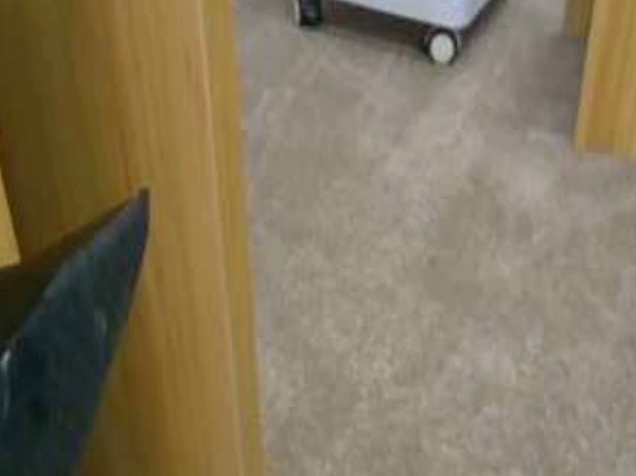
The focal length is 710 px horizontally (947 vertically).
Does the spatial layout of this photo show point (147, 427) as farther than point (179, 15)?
Yes

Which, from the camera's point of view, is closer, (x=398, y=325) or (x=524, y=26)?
(x=398, y=325)

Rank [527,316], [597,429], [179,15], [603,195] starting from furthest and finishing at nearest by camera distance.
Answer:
[603,195], [527,316], [597,429], [179,15]

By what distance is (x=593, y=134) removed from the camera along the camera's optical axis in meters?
0.932

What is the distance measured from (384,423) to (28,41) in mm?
399

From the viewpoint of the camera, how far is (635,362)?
67.8 cm

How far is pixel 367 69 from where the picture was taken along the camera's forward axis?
1.136 m

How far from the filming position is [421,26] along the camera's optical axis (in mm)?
1240

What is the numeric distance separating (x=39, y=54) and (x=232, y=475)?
0.218 m

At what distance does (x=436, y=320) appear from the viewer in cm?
73.2

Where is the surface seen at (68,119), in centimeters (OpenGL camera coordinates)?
(-13.2, 4.8, -38.4)

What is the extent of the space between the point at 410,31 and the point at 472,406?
69.7 cm

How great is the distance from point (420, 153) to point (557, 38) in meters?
0.406

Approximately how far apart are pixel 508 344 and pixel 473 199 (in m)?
0.209

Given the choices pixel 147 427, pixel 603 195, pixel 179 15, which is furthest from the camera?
pixel 603 195

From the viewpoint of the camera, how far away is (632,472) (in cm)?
59.2

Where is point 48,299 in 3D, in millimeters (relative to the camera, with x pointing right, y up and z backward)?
(-36, -6, -99)

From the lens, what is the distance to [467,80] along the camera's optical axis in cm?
110.3

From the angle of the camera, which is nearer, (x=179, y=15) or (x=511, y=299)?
(x=179, y=15)

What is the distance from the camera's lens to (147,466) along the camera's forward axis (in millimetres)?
488

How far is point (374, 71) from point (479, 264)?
0.413 metres

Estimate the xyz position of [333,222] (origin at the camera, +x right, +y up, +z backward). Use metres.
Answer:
(0.021, 0.014, -0.854)

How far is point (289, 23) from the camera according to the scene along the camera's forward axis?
4.183 ft
